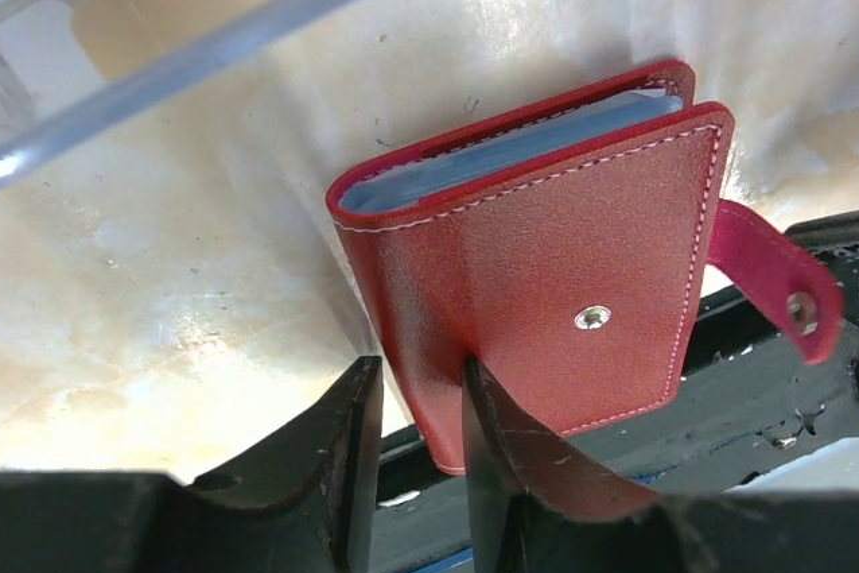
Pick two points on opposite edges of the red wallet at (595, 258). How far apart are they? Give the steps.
True size ≈ 9.1 cm
Edge pixels: (377, 332), (746, 208)
Size in pixels = √((746 − 377)² + (332 − 208)²) = 389 px
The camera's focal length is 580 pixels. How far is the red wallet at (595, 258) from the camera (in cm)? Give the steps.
Depth = focal length × true size ÷ size in pixels = 580 × 9.1 ÷ 389 = 13.6 cm
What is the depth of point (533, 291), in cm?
12.8
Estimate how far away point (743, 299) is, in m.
0.197
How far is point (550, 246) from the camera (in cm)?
11.9
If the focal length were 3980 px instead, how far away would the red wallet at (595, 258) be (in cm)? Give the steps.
Depth = focal length × true size ÷ size in pixels = 3980 × 9.1 ÷ 389 = 93.1 cm
